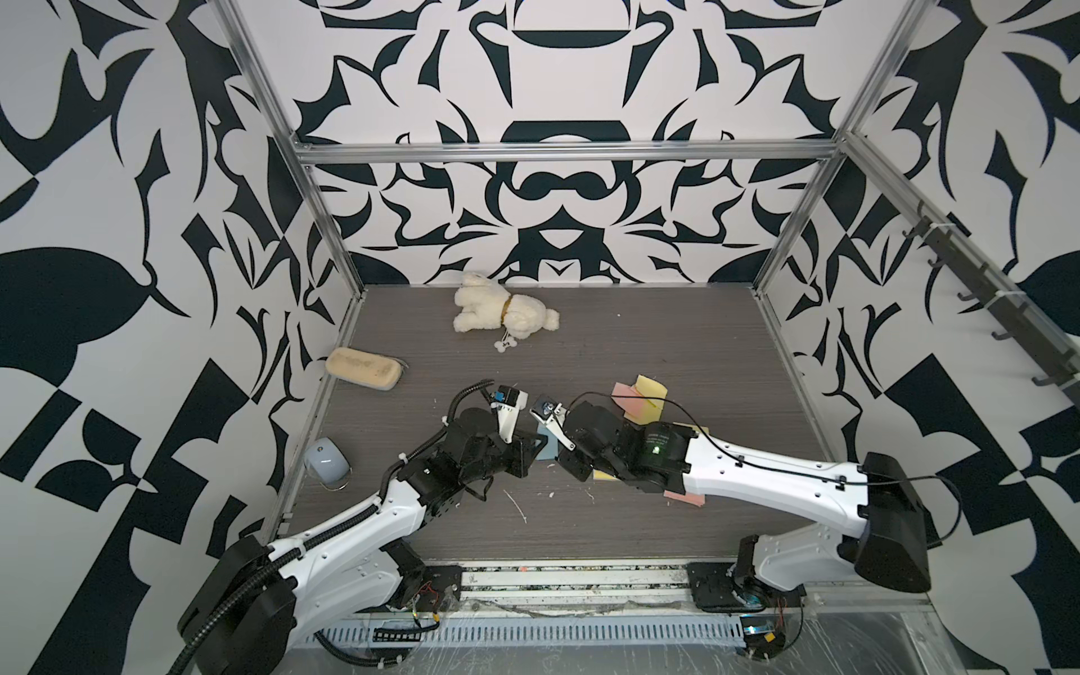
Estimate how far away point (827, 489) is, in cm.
44.5
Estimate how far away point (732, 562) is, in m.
0.767
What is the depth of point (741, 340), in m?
1.123
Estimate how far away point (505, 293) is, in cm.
109.0
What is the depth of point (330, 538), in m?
0.471
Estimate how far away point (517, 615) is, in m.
0.727
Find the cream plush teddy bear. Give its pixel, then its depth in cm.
(480, 300), 105.4 cm
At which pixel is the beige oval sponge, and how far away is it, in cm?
(356, 366), 99.7 cm
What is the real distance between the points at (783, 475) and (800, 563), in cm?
18.2
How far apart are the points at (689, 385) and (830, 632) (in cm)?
50.2
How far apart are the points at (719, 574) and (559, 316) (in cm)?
65.6
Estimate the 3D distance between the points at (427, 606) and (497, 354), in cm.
54.2
